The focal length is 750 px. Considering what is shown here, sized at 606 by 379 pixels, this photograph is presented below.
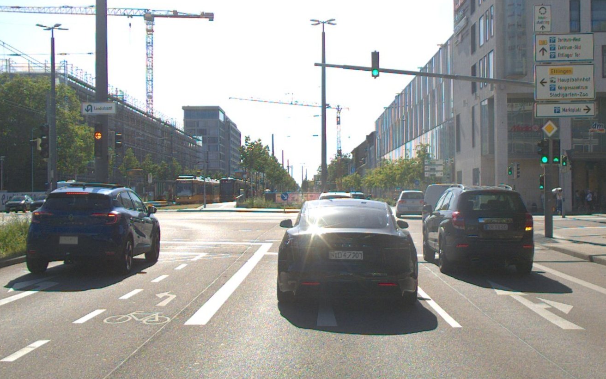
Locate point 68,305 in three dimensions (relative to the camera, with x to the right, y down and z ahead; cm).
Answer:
(-313, 148, 1017)

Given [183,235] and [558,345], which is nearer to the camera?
[558,345]

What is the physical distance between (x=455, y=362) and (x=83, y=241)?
8555 mm

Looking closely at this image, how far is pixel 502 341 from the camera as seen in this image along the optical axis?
7827mm

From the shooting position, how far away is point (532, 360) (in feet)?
22.9

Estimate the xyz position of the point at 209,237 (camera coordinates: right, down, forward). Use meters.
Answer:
(-3.01, 1.47, 24.19)

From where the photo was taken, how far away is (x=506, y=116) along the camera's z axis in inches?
2344

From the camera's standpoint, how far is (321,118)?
61115 millimetres

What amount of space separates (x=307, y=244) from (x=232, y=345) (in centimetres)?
242

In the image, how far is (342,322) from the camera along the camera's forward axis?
904cm

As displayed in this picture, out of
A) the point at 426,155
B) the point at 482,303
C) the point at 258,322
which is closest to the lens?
the point at 258,322

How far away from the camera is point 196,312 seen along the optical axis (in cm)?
988

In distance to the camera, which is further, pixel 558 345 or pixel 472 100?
pixel 472 100

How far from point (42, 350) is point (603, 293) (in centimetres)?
860

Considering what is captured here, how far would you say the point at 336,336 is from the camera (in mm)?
8128

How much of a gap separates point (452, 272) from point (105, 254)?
21.7ft

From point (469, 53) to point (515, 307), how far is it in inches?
2431

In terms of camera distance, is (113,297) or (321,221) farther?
(113,297)

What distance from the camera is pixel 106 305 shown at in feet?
33.2

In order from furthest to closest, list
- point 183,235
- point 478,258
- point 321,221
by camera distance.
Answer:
point 183,235 > point 478,258 > point 321,221

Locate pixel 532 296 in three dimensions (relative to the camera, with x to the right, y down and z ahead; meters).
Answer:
(3.60, 1.60, 11.51)

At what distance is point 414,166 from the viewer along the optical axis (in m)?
77.2

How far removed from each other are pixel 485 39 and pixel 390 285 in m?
57.4
